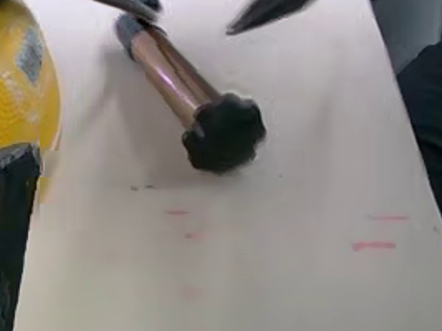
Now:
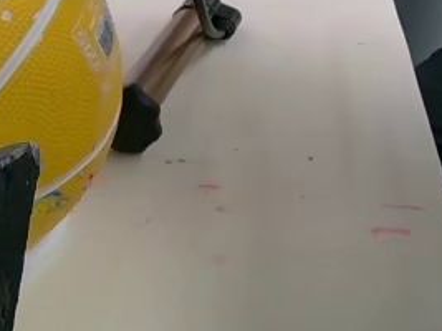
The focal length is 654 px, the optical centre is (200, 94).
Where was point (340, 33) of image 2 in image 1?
[313, 39]
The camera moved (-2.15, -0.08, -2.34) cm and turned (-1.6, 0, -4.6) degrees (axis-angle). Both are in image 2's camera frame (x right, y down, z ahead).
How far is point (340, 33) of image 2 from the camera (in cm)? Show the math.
Match in image 1: (313, 39)
Lens distortion: small
Without the rotation = (313, 39) rotated by (1.6, 0, 4.6) degrees = (318, 30)
Disparity in x = 318 - 340 = -22 px
Pixels from centre = 318 - 200 = 118 px
Depth = (focal length · move right - pixels from centre · move ahead) / disparity = (654 · (-2.15) - 118 · (-2.34)) / (-22) = (-1406.1 - (-276.12)) / (-22) = -1129.98 / (-22) = 51.4 cm
